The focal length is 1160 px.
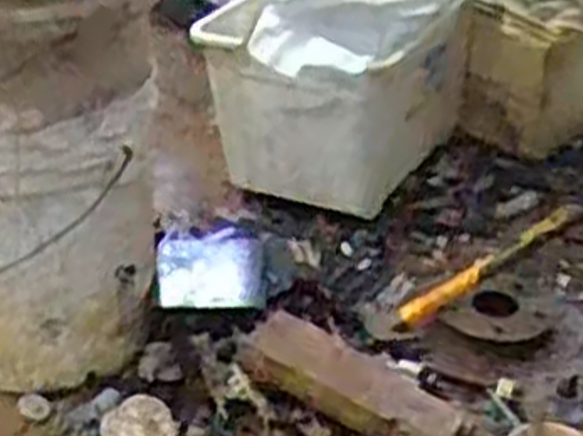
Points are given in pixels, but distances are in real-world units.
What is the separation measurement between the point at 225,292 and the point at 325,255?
19.7 centimetres

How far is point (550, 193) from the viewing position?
5.901ft

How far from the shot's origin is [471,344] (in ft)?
4.683

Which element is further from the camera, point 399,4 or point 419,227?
point 419,227

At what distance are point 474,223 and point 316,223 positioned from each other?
26.1 cm

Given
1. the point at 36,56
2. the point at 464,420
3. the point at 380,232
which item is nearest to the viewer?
the point at 36,56

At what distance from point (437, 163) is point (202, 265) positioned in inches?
19.38

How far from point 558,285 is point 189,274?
497 mm

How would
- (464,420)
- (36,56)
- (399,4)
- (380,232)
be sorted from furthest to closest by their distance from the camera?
1. (380,232)
2. (399,4)
3. (464,420)
4. (36,56)

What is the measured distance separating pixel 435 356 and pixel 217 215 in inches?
14.71

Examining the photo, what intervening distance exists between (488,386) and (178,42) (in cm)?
84.7

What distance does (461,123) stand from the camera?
177.3 centimetres

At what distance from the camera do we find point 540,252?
1.555 metres

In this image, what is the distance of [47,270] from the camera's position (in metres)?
1.269

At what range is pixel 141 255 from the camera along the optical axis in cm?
136.9

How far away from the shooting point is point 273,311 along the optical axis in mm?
1391

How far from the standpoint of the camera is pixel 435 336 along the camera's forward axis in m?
1.432

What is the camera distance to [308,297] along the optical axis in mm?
1446

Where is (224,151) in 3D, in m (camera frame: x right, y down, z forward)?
(-0.098, -0.097, 1.687)

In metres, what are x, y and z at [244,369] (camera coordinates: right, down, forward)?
(-0.054, 0.173, 1.335)

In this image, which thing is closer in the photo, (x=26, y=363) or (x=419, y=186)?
(x=26, y=363)

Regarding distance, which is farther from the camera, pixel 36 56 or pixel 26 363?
pixel 26 363

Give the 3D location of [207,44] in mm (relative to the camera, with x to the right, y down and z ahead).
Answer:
(-116, -240, 1595)
